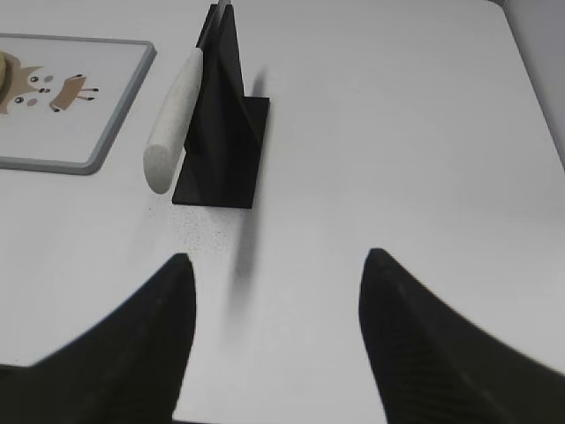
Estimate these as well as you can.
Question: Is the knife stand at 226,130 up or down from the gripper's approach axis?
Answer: Down.

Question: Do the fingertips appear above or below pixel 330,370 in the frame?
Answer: Above.

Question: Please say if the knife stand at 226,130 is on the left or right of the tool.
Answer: Left.

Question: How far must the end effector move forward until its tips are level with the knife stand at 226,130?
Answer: 0.300 m.

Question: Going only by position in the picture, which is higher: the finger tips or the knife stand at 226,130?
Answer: The knife stand at 226,130.

